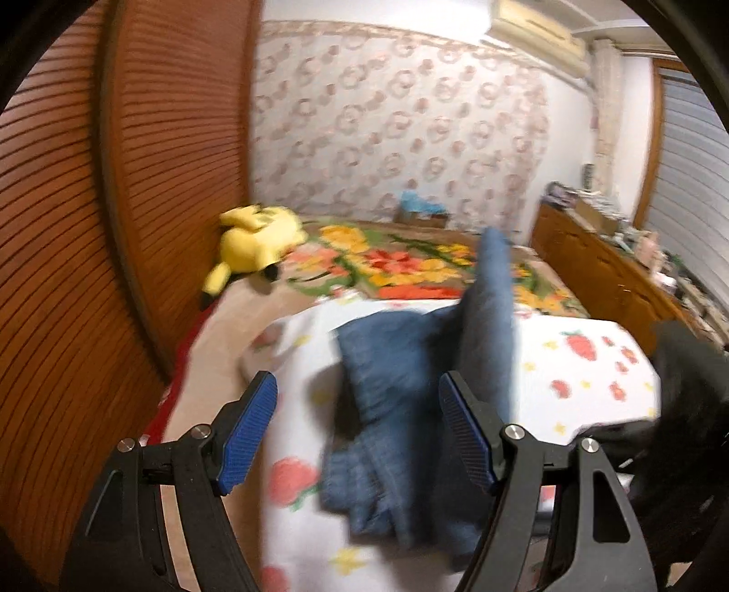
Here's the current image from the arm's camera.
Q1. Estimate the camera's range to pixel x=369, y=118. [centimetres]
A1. 153

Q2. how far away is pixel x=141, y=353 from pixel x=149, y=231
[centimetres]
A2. 27

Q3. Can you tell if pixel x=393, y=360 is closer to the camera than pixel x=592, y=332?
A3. Yes

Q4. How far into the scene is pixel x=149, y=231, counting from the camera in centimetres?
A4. 46

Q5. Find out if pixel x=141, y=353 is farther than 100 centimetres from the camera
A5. No

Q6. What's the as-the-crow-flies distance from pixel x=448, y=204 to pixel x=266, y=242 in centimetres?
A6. 155

